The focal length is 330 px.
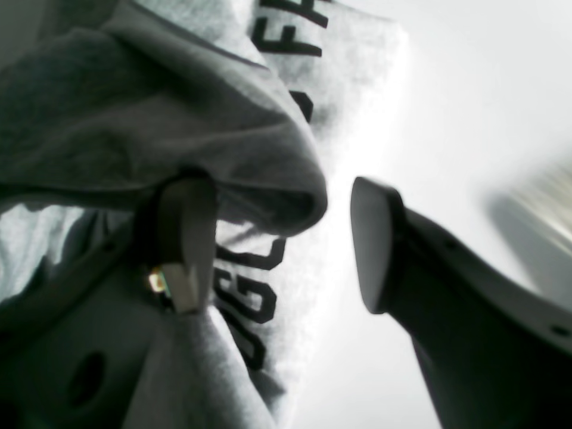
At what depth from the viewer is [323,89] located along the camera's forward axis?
16.0 cm

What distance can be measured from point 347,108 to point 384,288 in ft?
0.336

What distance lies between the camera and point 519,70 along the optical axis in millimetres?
179

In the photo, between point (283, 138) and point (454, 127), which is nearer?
point (283, 138)

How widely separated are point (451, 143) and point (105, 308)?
0.178m

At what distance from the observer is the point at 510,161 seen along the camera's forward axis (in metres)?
0.177

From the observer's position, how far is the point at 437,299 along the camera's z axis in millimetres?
72

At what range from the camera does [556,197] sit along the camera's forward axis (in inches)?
6.99

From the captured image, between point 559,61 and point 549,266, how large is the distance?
4.40 inches

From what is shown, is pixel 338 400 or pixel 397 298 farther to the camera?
pixel 338 400

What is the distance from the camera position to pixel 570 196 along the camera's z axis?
178 mm

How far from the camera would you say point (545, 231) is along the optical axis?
177 mm

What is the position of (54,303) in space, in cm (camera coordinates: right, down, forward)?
(-4.4, 1.7, 6.0)

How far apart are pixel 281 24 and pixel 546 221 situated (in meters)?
0.174

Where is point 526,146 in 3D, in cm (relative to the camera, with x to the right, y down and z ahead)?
(13.0, -3.7, 17.8)

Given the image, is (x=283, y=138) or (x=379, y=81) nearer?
(x=283, y=138)

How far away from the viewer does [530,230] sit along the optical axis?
0.579 ft

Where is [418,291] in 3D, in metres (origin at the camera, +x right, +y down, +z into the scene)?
(0.032, 0.018, 0.078)

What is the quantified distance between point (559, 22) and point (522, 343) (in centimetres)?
21.0

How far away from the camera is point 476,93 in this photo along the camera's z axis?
0.586 feet

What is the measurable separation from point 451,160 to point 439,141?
0.012 metres
